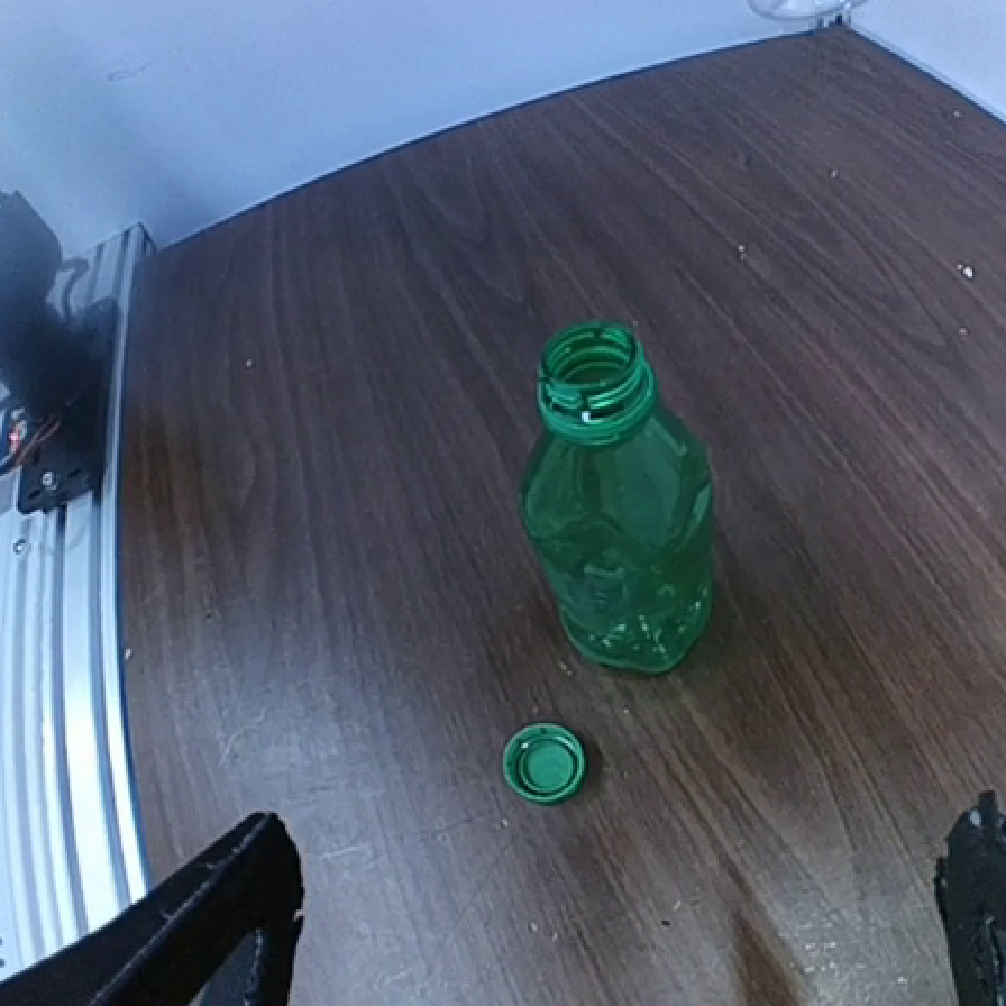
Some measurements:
With the gripper opened to 90 millimetres, will the green bottle @ (616, 499) fit between the fingers?
=> Yes.
Could you estimate how far the green bottle @ (616, 499) is from the camera? Answer in millimetres. Number only.
=> 211
